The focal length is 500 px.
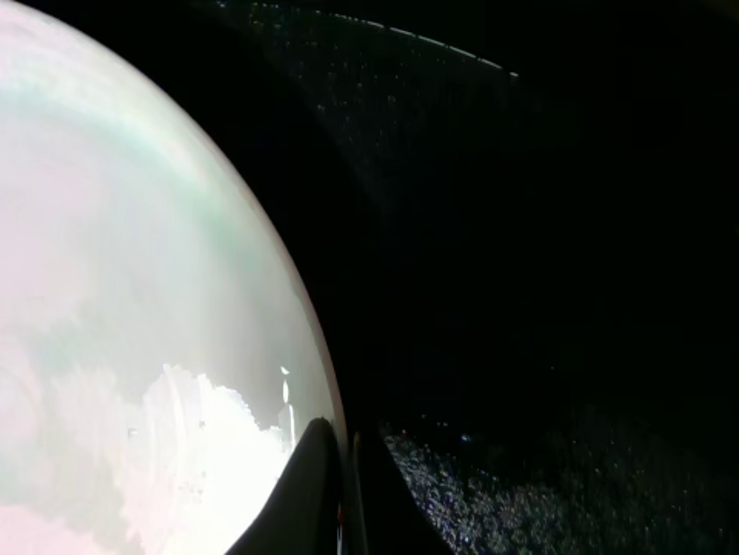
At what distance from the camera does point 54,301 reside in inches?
4.31

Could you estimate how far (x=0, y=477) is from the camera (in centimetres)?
11.5

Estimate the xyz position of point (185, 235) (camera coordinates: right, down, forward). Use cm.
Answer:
(-3.9, -0.9, 10.4)

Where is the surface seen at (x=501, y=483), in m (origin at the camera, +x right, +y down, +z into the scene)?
(0.027, 0.042, 0.105)

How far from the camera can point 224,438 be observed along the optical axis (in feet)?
0.351

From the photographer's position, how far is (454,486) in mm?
106

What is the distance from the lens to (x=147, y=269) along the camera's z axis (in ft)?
0.347

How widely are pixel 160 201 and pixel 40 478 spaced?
0.074 m

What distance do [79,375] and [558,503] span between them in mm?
108

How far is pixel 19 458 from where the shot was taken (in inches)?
4.51

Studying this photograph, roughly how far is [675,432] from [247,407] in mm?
85

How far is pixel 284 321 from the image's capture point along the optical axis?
0.103 metres

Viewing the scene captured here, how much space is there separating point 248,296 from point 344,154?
0.115 feet

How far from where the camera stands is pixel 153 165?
4.07 inches

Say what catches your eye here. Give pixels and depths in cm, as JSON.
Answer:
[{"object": "tray", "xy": [584, 278], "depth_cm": 9.8}]
